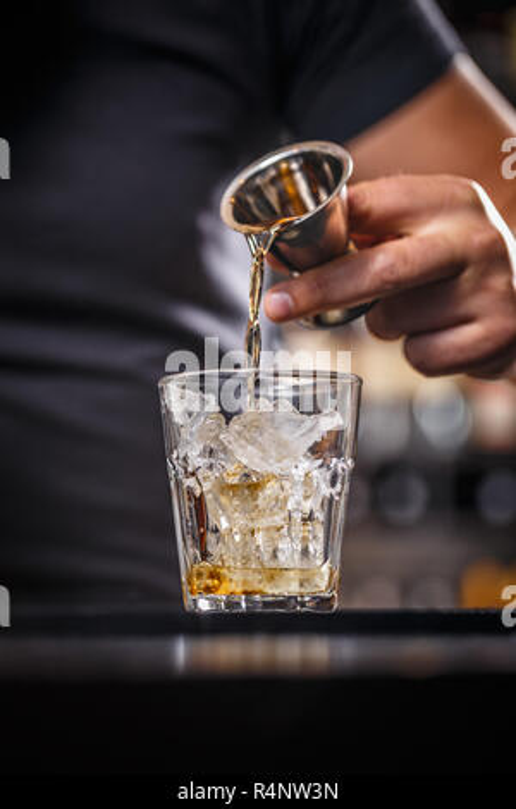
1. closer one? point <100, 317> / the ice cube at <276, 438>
ice cube at <276, 438>
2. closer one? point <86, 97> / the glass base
glass base
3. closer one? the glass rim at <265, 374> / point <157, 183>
glass rim at <265, 374>
